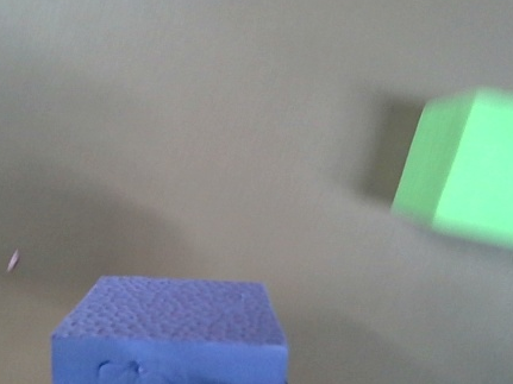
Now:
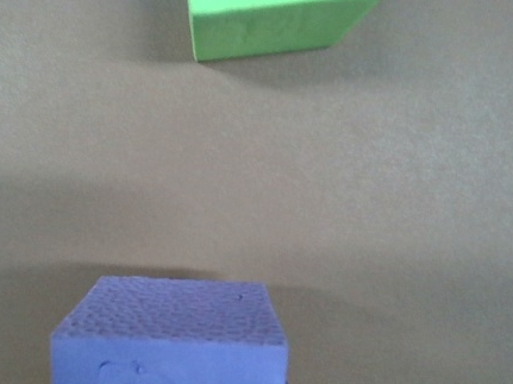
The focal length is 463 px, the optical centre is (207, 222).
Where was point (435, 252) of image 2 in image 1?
[506, 383]
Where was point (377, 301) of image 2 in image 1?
out of view
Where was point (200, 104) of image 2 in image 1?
[385, 229]
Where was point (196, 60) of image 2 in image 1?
[395, 200]
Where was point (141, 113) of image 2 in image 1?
[341, 221]
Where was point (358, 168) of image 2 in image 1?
[476, 309]
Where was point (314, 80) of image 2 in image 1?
[470, 240]
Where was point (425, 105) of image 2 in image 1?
out of view
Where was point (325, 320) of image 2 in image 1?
out of view
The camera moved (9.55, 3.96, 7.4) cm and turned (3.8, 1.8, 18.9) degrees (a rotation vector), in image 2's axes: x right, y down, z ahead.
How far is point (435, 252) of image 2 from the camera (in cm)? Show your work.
In image 1: (506, 383)
Lens distortion: small
With the camera's turn undone = (506, 383) rotated by (-3.8, -1.8, -18.9) degrees = (532, 310)
Shift in x = 532 − 435 = 97 px
Pixels from centre = 532 − 207 = 325 px
Depth = (focal length × move right − pixels from centre × move ahead) / shift = (463 × 9.55 − 325 × 7.4) / 97 = (4421.65 − 2405) / 97 = 2016.65 / 97 = 20.8 cm
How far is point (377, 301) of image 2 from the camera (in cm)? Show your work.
In image 1: out of view, so can't triangulate
Depth by eye ≈ 20.4 cm
